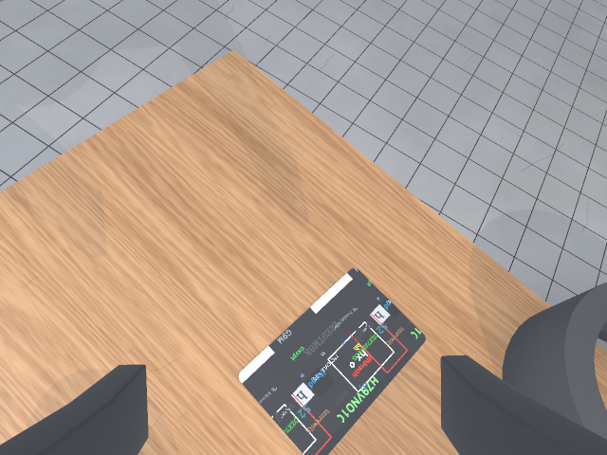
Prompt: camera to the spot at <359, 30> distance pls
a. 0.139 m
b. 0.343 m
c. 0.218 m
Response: b. 0.343 m

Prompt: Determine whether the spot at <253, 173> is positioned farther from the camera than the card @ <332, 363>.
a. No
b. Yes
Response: b. Yes

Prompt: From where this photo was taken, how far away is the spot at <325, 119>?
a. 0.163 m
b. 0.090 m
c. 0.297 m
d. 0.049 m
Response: c. 0.297 m

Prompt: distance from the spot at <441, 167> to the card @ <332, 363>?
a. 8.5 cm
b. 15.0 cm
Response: b. 15.0 cm

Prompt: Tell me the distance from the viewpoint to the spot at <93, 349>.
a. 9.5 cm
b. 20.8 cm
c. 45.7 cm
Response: b. 20.8 cm

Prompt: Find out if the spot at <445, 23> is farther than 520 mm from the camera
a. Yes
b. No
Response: b. No

